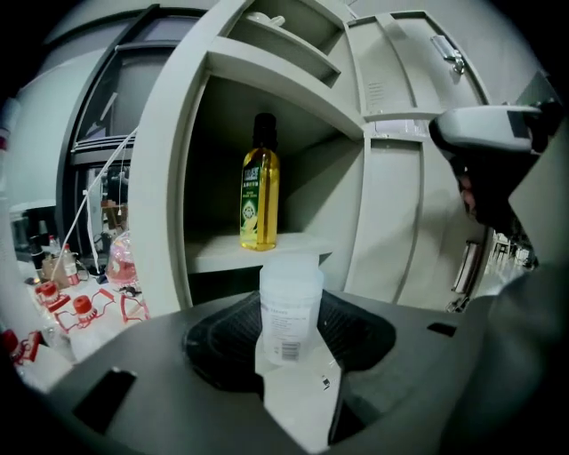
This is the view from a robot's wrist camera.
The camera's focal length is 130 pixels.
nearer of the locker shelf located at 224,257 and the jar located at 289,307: The jar.
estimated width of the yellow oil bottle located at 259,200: 6 cm.
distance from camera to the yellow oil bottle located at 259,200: 18 cm.
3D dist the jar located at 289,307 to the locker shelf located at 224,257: 11 cm.
